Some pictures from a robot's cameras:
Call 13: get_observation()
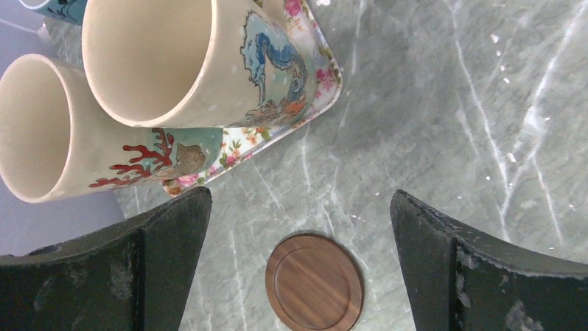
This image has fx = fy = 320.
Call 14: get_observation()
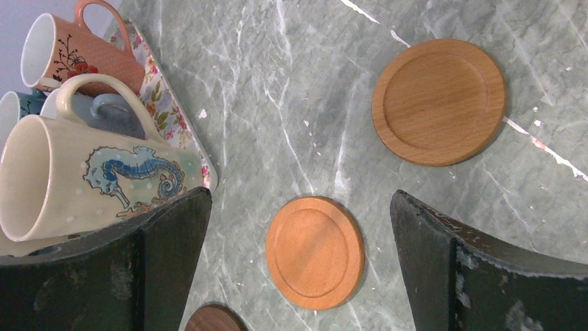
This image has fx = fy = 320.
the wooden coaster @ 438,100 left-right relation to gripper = right
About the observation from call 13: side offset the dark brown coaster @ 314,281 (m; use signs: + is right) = 0.009
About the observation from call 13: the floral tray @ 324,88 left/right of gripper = right
